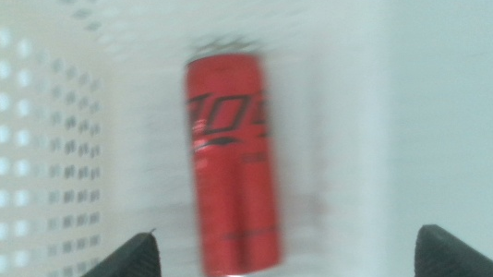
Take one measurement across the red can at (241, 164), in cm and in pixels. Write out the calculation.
True span ~ 4.6 cm
Opposite edges: (195, 169), (270, 162)
Span in the image = sqrt((270 - 195)**2 + (169 - 162)**2) = 75 px
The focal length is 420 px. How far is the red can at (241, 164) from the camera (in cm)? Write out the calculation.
Distance from the camera = focal length * true span / span in the image = 420 * 4.6 / 75 = 25.8 cm
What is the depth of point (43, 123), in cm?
23.3
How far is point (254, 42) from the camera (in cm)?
30.5
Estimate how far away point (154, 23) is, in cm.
26.8
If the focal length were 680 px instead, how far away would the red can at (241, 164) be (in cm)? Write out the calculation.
Distance from the camera = focal length * true span / span in the image = 680 * 4.6 / 75 = 41.7 cm
